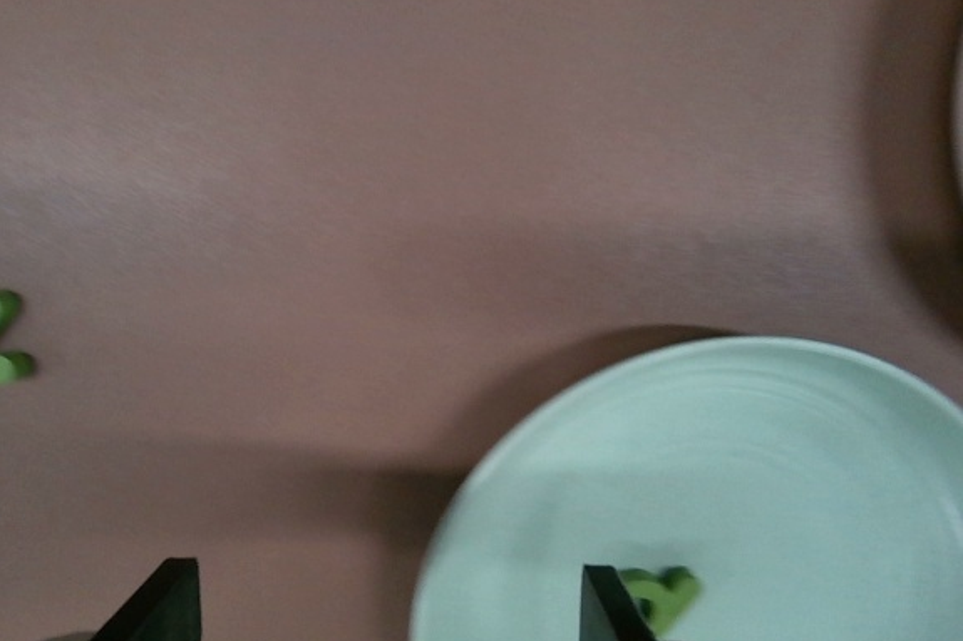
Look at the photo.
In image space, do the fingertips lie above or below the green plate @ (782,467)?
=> below
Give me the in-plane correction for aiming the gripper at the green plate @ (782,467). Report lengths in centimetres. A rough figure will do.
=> right: 13 centimeters, up: 2 centimeters
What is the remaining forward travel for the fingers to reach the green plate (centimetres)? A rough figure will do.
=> 5 centimeters
